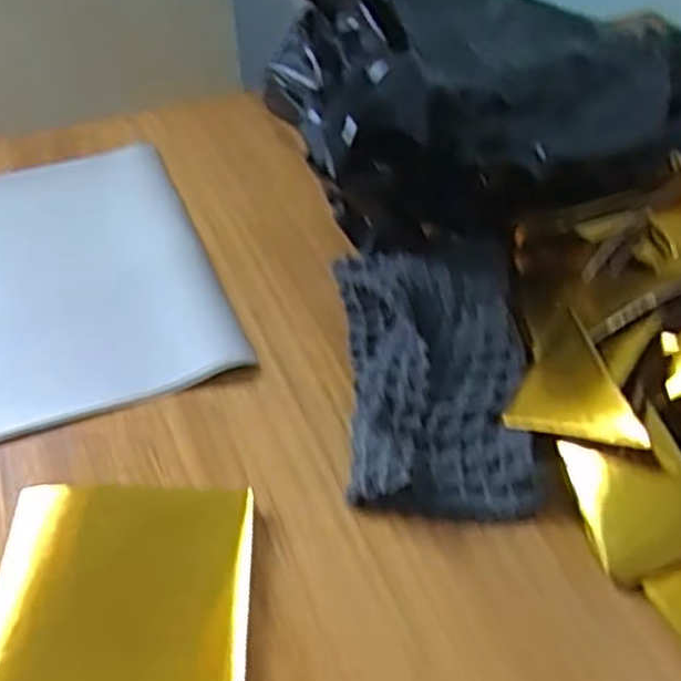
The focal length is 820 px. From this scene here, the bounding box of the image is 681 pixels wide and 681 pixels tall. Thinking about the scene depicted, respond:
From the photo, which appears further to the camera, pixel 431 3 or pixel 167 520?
pixel 431 3

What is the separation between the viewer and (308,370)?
0.442 m

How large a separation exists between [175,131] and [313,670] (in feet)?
1.364

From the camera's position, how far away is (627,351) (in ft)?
1.277

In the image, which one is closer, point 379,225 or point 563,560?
point 563,560

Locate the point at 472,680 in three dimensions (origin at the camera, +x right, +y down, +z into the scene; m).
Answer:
(0.051, 0.134, 0.326)

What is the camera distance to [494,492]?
381 mm

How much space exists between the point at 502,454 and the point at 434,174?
0.164 meters

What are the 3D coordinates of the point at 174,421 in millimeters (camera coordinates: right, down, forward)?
(-85, 42, 415)

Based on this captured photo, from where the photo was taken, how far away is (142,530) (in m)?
0.350

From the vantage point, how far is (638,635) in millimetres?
340

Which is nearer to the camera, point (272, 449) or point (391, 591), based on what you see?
point (391, 591)

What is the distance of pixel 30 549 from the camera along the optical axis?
1.114 feet

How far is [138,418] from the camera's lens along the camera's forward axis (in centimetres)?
41.5

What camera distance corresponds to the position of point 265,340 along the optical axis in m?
0.458

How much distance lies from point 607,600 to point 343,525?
4.47 inches

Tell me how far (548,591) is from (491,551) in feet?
0.092

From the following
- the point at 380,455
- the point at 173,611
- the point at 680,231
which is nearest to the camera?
the point at 173,611

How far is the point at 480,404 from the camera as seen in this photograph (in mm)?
406

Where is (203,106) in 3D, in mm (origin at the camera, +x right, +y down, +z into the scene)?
(-106, -180, 631)

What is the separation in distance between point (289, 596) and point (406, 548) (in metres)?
0.057

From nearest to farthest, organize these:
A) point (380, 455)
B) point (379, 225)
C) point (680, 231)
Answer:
point (380, 455) < point (680, 231) < point (379, 225)

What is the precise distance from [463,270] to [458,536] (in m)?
0.169
